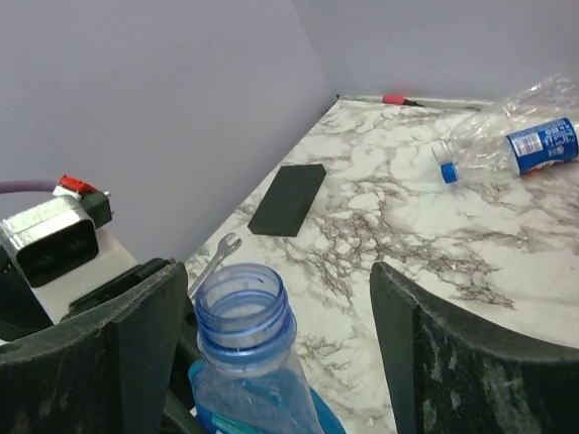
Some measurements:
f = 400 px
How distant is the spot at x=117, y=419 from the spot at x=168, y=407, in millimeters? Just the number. 123
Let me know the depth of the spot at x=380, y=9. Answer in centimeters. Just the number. 71.6
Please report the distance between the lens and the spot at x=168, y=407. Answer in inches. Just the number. 8.0
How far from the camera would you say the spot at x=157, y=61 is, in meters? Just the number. 0.700
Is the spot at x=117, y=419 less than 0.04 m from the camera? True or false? false
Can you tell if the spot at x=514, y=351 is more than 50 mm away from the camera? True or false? true
